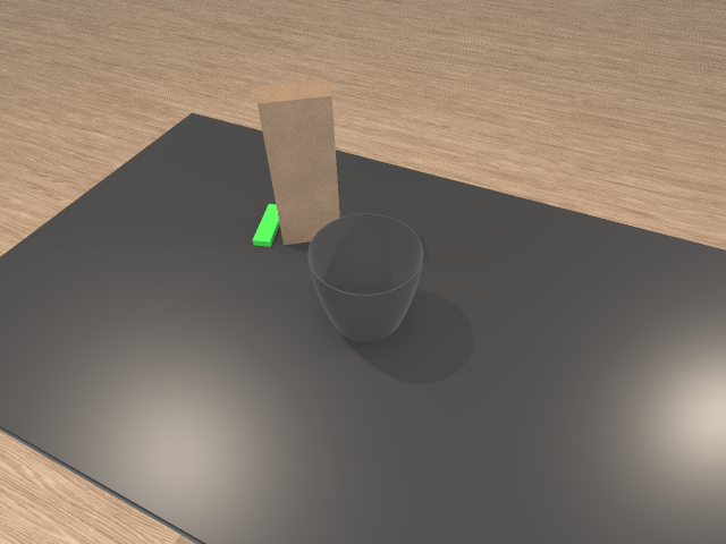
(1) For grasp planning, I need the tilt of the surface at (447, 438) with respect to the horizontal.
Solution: approx. 0°
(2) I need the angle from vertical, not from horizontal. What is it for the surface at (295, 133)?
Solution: approx. 0°
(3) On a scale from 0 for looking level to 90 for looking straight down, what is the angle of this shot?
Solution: approx. 47°
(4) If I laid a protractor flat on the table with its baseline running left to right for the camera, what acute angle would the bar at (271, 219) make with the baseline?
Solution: approx. 81°
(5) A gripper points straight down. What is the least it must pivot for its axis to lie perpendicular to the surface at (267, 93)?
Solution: approx. 0°
